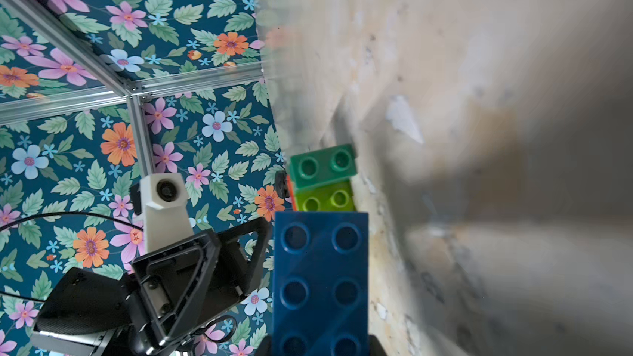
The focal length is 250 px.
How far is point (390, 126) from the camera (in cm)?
8.4
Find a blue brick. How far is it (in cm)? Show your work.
Location: (320, 316)
Edge pixels: (272, 317), (367, 317)
Size in the image = 367 − 272 = 95 px
Actual size ≈ 3.0 cm
Depth = focal length × actual size ÷ size in the image = 250 × 3.0 ÷ 95 = 7.9 cm
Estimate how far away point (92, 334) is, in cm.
22.2
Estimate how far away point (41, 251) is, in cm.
69.5
